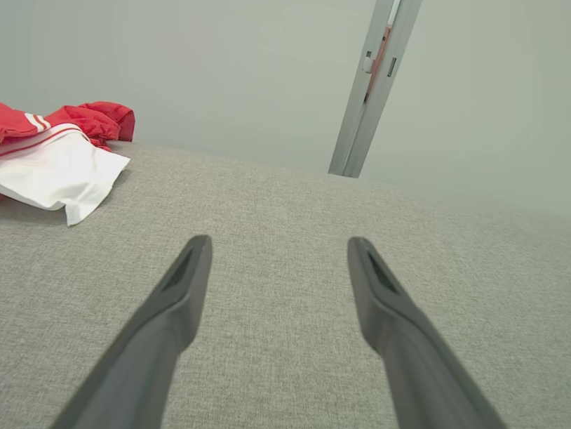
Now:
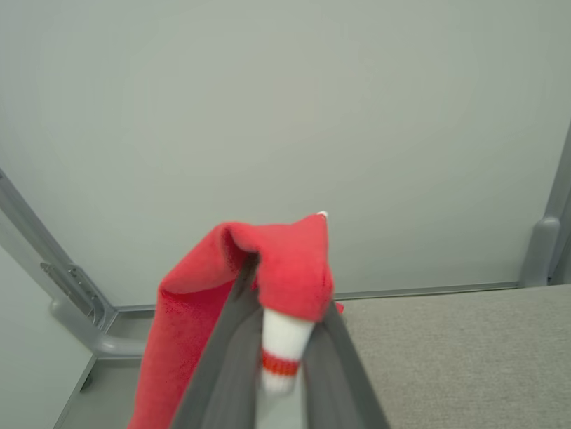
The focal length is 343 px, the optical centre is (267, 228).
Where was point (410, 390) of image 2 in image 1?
[152, 163]
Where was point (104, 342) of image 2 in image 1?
out of view
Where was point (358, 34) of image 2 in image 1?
out of view
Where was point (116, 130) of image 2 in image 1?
out of view
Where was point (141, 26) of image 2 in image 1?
out of view
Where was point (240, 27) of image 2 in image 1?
out of view
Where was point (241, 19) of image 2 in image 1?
out of view
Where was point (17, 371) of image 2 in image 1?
out of view
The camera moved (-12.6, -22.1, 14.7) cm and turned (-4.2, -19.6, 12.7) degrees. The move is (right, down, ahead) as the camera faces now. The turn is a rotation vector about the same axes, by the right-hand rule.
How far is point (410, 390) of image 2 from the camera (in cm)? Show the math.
Same point in image 1: (152, 163)
Lens distortion: small
Without the rotation = (152, 163) rotated by (4.2, 19.6, -12.7) degrees = (258, 154)
Disparity in y = 154 − 390 = -236 px
Pixels from centre = 154 − 228 = -74 px
Depth = (focal length × move down − pixels from centre × move ahead) / disparity = (343 × (-22.1) − (-74) × 14.7) / (-236) = (-7580.3 − (-1087.8)) / (-236) = -6492.5 / (-236) = 27.5 cm
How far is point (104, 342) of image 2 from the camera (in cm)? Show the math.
Same point in image 1: out of view, so can't triangulate
Depth by eye ≈ 75.6 cm
